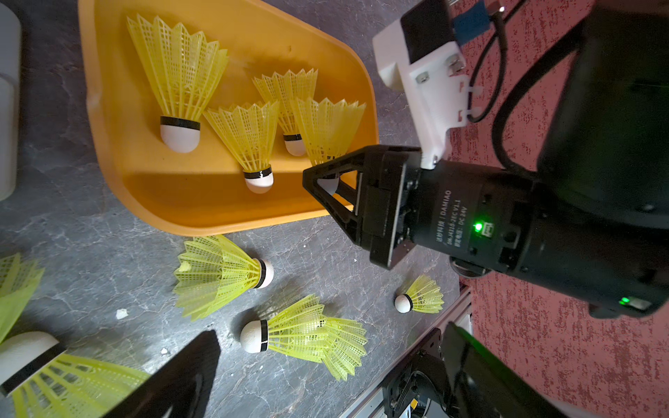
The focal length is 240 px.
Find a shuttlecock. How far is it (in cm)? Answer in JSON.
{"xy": [184, 63], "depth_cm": 16.1}
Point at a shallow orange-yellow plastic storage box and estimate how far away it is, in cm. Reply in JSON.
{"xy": [186, 193], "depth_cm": 20.1}
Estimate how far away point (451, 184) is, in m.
0.137
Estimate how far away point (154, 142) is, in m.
0.187
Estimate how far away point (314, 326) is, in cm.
24.6
